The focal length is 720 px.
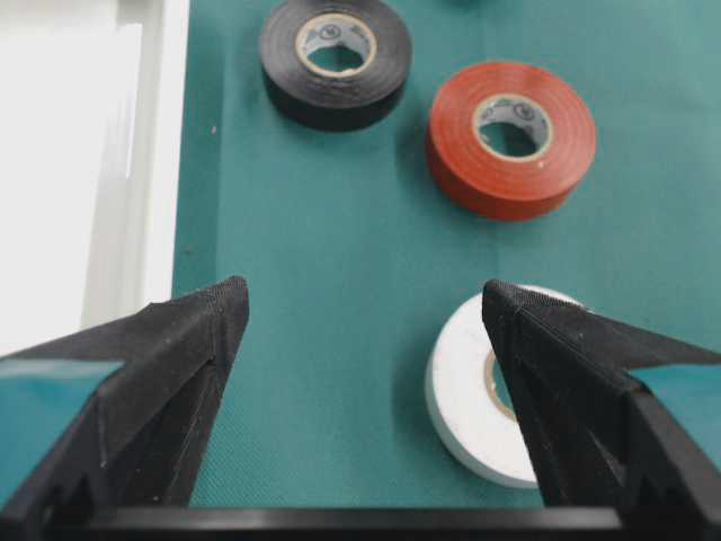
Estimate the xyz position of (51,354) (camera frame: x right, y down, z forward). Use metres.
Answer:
(-0.045, 0.014, 0.109)

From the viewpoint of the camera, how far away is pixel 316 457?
0.270 m

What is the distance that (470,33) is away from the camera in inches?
14.42

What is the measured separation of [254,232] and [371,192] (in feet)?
0.183

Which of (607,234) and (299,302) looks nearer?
(299,302)

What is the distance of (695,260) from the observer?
32.1 centimetres

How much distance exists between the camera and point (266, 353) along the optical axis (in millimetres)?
286

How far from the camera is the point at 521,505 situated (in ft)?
0.883

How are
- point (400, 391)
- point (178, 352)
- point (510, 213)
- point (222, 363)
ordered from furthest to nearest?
point (510, 213)
point (400, 391)
point (222, 363)
point (178, 352)

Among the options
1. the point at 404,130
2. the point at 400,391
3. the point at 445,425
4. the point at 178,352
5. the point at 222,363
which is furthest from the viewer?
the point at 404,130

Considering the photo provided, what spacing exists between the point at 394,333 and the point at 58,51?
0.207m

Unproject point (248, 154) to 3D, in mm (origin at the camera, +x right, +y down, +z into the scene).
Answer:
(-45, -50, 325)

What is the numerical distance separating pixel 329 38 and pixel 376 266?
120 millimetres

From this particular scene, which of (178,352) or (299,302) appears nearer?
(178,352)

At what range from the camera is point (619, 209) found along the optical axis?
1.080 ft

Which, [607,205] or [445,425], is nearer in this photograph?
[445,425]

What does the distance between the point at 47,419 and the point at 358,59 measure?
291 mm

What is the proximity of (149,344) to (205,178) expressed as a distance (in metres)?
0.211

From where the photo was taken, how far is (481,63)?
33.0cm

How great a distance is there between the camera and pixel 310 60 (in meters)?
0.349

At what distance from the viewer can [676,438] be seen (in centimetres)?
8.5

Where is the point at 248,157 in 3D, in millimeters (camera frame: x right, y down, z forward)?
(-45, -49, 324)

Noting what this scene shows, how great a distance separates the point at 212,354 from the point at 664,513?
0.286ft
